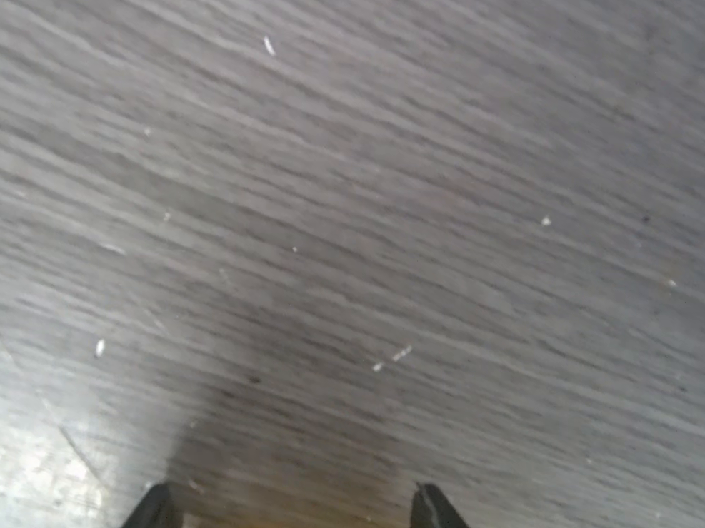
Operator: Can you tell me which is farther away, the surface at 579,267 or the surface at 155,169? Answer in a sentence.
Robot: Of the surface at 579,267 and the surface at 155,169, the more distant from the viewpoint is the surface at 579,267.
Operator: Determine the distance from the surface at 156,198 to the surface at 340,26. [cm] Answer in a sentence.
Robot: The estimated distance from the surface at 340,26 to the surface at 156,198 is 4.6 cm.
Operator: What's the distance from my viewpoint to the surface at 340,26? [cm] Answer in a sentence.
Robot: In this image, the depth of the surface at 340,26 is roughly 9.0 cm.
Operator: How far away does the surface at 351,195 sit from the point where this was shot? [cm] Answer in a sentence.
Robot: Relative to the camera, the surface at 351,195 sits at a depth of 9.5 cm.
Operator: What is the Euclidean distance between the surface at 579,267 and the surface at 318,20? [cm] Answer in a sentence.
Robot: From the surface at 579,267 to the surface at 318,20 it is 7.2 cm.
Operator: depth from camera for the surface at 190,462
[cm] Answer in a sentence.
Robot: The camera sees the surface at 190,462 at a depth of 9.7 cm.
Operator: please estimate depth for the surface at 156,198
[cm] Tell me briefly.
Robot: The scene depth at the surface at 156,198 is 8.8 cm.
